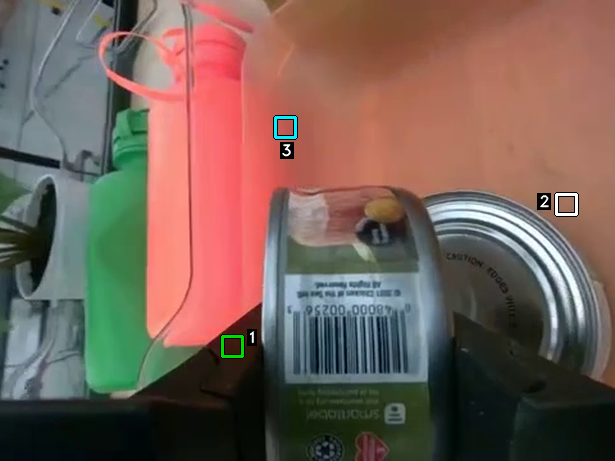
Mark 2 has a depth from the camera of 14.7 cm.
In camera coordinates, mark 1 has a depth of 7.4 cm.
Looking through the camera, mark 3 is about 19.4 cm away.
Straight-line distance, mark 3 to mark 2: 11.9 cm.
